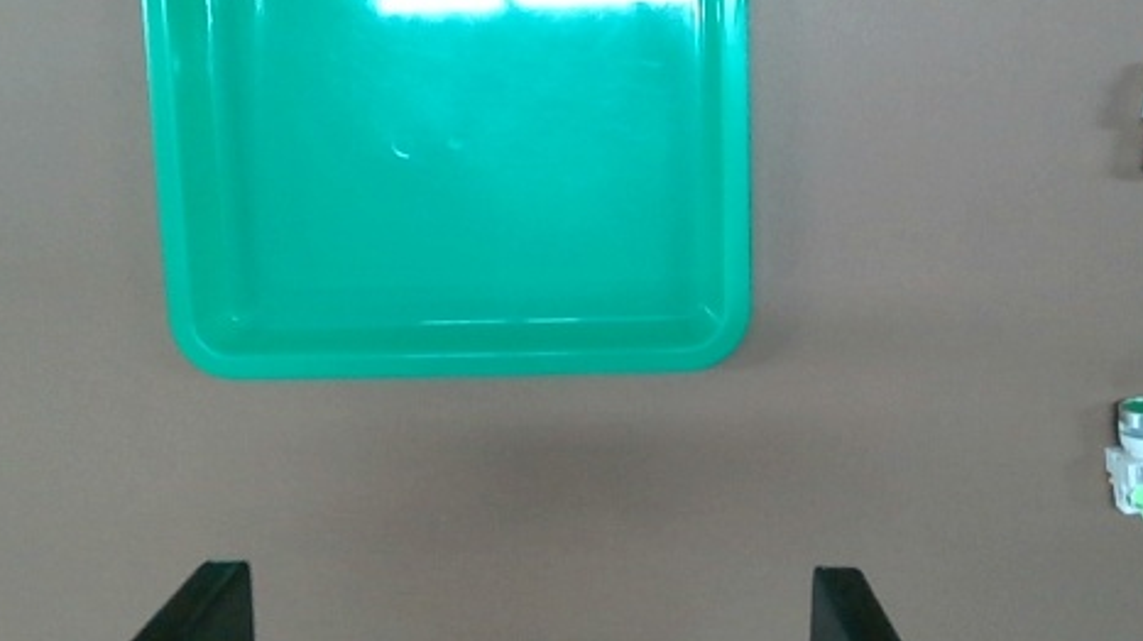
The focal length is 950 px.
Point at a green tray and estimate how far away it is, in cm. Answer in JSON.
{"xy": [454, 121], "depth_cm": 55.3}
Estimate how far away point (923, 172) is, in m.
0.549
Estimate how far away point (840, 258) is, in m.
0.557
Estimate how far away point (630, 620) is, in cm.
59.0
